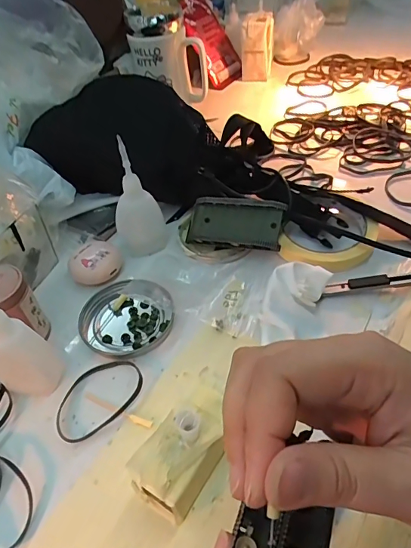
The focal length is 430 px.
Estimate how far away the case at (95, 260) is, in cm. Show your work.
Opposite edges: (68, 263), (122, 263)
True size ≈ 5.1 cm
Apparent size = 122 - 68 = 54 px
Depth = focal length × true size / apparent size = 430 × 5.1 / 54 = 40.6 cm
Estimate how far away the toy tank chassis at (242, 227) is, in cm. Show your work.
Opposite edges: (190, 217), (281, 226)
True size ≈ 8.7 cm
Apparent size = √((281 - 190)² + (226 - 217)²) = 91 px
Depth = focal length × true size / apparent size = 430 × 8.7 / 91 = 41.1 cm
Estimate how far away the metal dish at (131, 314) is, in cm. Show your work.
Opposite edges: (78, 318), (174, 318)
True size ≈ 8.1 cm
Apparent size = 174 - 78 = 96 px
Depth = focal length × true size / apparent size = 430 × 8.1 / 96 = 36.3 cm
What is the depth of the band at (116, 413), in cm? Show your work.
Opposite edges: (56, 431), (137, 366)
True size ≈ 7.7 cm
Apparent size = √((137 - 56)² + (431 - 366)²) = 104 px
Depth = focal length × true size / apparent size = 430 × 7.7 / 104 = 31.8 cm
